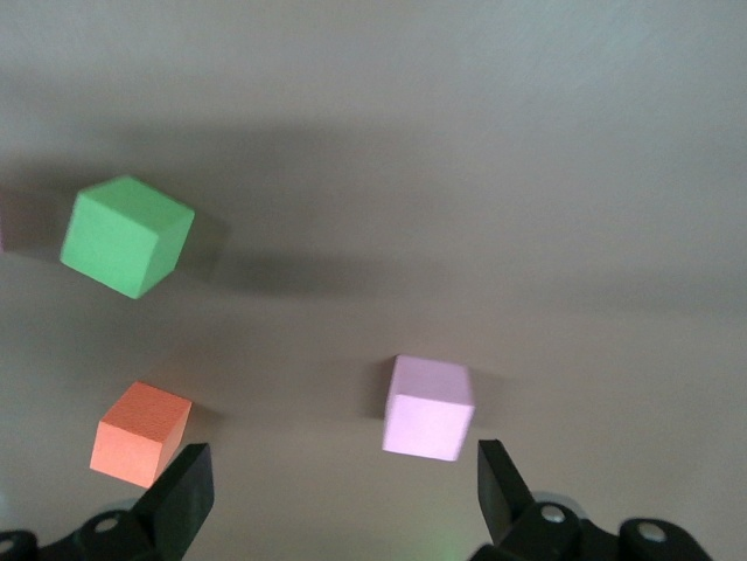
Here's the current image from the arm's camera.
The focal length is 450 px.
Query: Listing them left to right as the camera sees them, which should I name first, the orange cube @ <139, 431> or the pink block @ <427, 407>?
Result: the orange cube
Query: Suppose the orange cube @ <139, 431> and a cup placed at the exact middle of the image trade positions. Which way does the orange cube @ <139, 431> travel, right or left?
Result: right
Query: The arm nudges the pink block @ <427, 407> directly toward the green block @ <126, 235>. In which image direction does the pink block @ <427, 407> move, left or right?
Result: left
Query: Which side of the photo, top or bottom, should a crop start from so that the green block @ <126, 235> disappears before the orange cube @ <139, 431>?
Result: top
